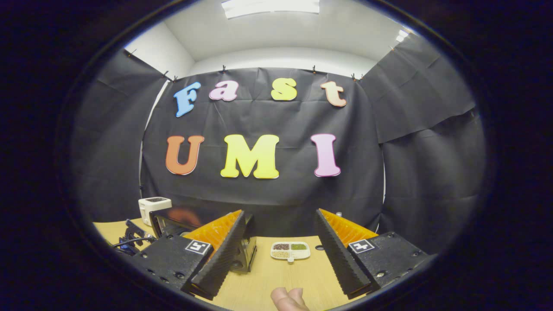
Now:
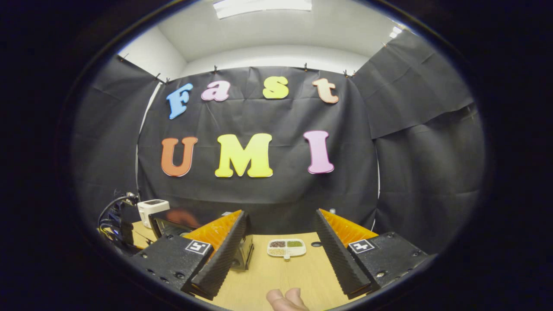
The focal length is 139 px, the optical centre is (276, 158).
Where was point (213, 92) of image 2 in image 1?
[221, 92]
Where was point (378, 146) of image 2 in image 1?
[384, 150]
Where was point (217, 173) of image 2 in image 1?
[222, 173]
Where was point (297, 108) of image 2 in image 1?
[304, 111]
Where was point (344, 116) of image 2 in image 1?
[352, 120]
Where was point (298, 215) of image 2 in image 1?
[303, 218]
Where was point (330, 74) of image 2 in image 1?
[338, 78]
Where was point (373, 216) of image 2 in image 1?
[377, 221]
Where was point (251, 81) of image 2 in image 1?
[260, 82]
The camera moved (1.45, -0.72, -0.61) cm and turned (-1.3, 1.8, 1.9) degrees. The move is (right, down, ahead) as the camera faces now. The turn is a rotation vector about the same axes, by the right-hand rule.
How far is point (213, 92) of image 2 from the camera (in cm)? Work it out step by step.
In image 1: (221, 92)
Lens distortion: too large to triangulate
Depth ≈ 84.3 cm
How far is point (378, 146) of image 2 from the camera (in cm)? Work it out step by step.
In image 1: (384, 150)
Lens distortion: too large to triangulate
Depth ≈ 78.0 cm
